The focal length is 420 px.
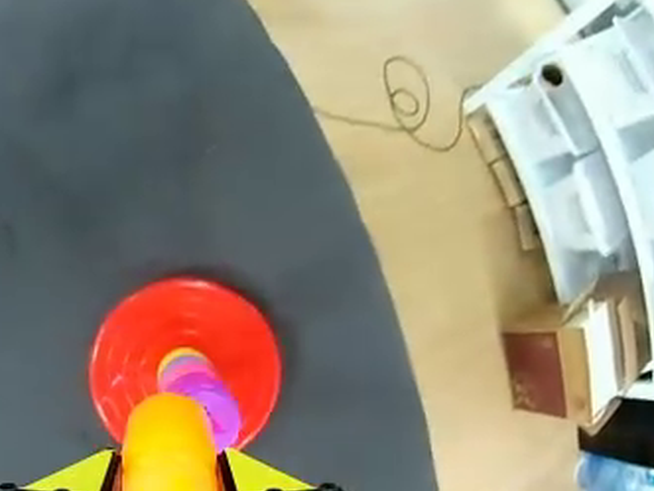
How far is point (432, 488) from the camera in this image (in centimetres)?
41.5

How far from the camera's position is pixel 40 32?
35.6 centimetres

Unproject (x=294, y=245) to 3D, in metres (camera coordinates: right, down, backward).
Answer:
(-0.031, 0.000, -0.403)

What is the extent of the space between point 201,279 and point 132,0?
0.346 m

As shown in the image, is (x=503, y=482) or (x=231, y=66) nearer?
(x=231, y=66)

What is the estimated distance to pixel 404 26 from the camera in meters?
1.536

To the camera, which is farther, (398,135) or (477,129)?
(477,129)

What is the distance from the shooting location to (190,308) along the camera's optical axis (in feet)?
1.115

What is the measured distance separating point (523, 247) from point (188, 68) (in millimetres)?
1438

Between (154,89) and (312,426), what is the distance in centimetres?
37.5

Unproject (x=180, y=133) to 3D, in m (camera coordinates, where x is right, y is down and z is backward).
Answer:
(-0.138, -0.115, -0.387)

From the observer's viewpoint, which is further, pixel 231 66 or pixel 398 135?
pixel 398 135

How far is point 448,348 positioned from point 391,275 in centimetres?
31.6

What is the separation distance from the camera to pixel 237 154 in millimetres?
402

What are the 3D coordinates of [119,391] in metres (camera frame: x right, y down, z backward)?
(-0.173, 0.124, -0.306)

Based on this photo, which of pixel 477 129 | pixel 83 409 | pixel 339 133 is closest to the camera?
pixel 83 409

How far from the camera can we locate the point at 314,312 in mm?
398

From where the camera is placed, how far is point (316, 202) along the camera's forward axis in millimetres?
419

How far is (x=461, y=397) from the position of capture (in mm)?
1309

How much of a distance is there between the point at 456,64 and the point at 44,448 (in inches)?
71.26

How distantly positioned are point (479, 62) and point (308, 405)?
5.746ft

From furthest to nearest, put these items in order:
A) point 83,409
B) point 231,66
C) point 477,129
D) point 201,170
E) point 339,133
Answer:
point 477,129 > point 339,133 > point 231,66 > point 201,170 > point 83,409

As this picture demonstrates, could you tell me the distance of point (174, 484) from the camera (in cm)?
8.4
